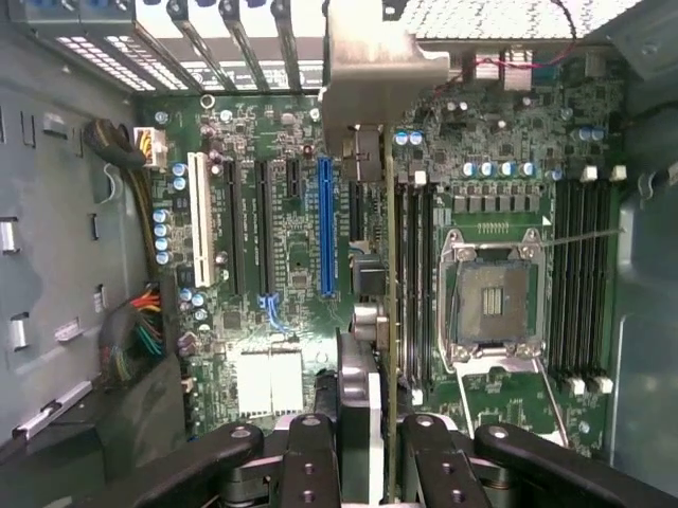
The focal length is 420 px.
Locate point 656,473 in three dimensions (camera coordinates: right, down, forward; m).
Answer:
(0.206, 0.139, 0.267)

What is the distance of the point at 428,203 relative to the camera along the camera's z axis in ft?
0.920

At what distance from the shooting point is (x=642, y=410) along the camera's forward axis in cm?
27.7

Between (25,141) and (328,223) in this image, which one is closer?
(25,141)

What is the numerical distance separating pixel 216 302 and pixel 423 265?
0.144 m

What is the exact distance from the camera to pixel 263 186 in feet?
0.886

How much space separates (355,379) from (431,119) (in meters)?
0.211

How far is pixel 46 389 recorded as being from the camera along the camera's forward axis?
178 mm

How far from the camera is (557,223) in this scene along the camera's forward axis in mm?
286

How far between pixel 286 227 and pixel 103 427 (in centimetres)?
15.5

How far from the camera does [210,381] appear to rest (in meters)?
0.292

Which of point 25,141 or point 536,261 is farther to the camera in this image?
point 536,261

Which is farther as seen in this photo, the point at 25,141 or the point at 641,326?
the point at 641,326

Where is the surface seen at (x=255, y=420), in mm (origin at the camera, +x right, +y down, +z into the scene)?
(-58, 115, 295)

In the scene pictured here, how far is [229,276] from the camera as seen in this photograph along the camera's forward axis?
11.06 inches

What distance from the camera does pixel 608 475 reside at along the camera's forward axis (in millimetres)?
82

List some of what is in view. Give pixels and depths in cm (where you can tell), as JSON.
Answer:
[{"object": "gpu", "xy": [389, 243]}, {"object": "processor socket", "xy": [493, 303], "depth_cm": 29.4}]

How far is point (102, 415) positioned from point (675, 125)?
34.4cm
